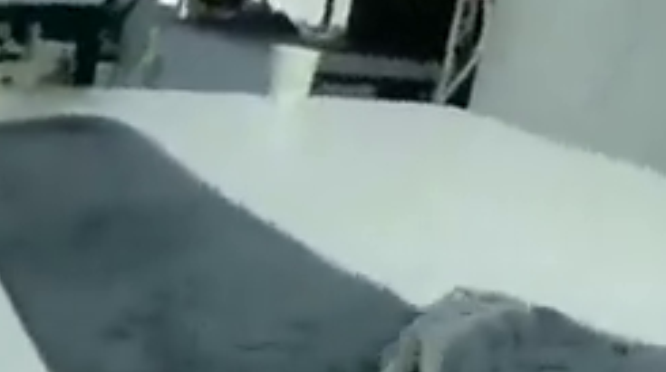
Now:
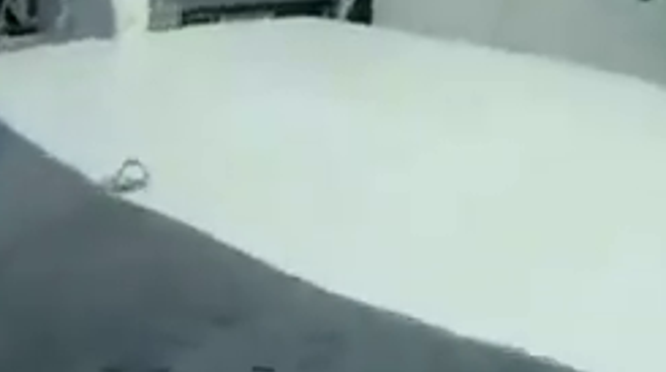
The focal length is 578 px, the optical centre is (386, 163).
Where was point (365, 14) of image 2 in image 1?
[464, 103]
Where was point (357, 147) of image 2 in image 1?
[644, 285]
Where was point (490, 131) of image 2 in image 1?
out of view
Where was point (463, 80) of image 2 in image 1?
[661, 205]
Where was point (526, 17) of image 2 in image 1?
[625, 126]
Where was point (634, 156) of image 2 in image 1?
out of view
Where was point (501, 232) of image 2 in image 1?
out of view
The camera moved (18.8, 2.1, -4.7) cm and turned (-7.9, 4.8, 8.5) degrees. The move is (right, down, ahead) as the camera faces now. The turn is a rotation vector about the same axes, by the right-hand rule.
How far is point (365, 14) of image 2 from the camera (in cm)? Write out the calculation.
Match in image 1: (464, 103)
Lens distortion: small
Corrected for the turn = (464, 103) rotated by (7.9, -4.8, -8.5) degrees = (401, 14)
Disparity in x = 401 - 365 = 36 px
Pixels from centre = 401 - 386 = 15 px
Depth = (focal length * move right - pixels from centre * move ahead) / disparity = (578 * 18.8 - 15 * (-4.7)) / 36 = (10866.4 - (-70.5)) / 36 = 10936.9 / 36 = 303.8 cm
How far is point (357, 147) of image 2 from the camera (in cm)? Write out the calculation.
Match in image 1: (644, 285)
Lens distortion: too large to triangulate
Depth ≈ 45.9 cm
